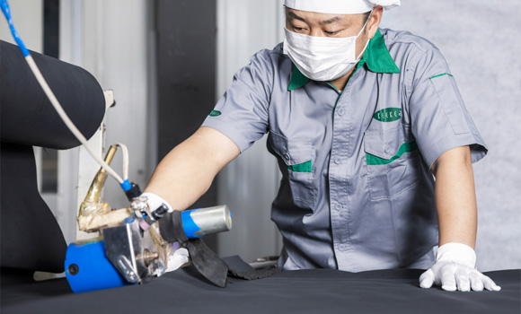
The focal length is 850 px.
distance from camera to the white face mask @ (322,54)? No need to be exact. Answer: About 1.9 m
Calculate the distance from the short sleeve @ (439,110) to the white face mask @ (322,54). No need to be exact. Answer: About 0.3 m
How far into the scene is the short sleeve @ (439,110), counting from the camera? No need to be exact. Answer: About 1.8 m
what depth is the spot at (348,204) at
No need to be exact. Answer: About 1.9 m
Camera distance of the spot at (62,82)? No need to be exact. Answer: About 1.7 m
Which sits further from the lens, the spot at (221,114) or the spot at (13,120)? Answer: The spot at (221,114)
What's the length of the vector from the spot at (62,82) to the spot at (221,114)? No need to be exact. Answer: About 0.4 m
